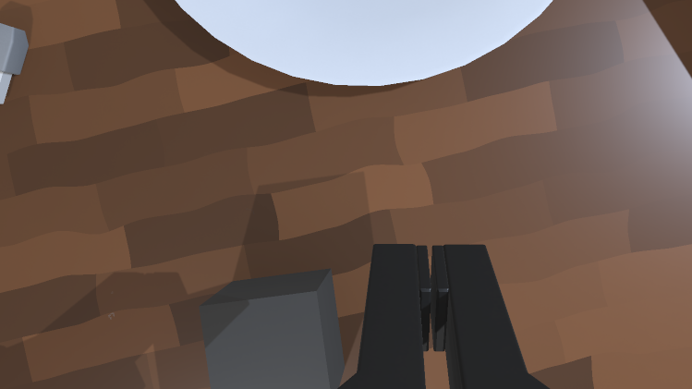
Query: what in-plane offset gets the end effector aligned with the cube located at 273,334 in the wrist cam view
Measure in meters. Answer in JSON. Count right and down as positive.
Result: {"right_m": -0.055, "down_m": 0.083}
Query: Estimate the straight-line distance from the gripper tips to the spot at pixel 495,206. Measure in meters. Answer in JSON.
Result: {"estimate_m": 0.151}
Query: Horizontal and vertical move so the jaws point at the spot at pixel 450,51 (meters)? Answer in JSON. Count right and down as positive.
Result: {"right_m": 0.018, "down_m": -0.009}
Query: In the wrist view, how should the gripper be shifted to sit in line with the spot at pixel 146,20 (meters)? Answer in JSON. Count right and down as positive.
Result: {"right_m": -0.122, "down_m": -0.015}
